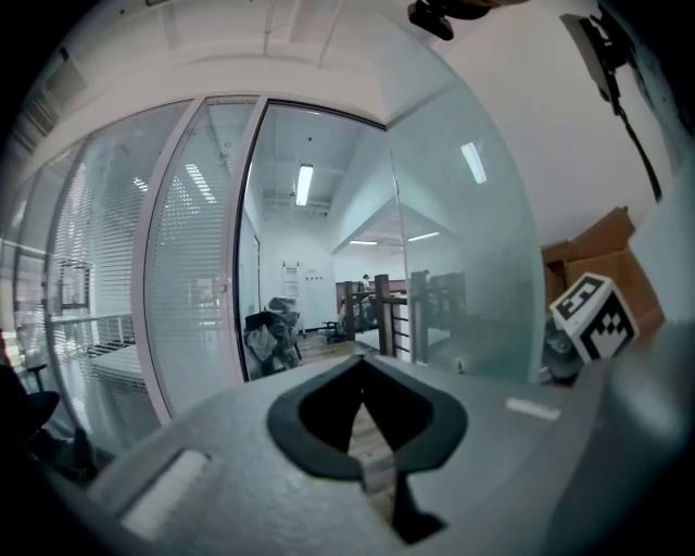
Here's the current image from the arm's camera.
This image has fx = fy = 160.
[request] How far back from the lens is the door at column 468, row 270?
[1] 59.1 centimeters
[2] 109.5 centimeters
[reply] 1
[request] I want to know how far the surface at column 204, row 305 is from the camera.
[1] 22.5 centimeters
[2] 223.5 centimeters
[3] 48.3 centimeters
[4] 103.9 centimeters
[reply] 3
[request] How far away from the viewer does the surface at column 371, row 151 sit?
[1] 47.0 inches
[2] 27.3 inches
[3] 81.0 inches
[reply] 3
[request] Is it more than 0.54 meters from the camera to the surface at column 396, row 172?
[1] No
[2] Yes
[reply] 2
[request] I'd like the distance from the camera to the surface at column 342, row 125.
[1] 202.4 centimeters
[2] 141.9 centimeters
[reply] 1
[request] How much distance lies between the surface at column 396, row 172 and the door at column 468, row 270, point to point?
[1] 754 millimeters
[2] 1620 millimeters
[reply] 1
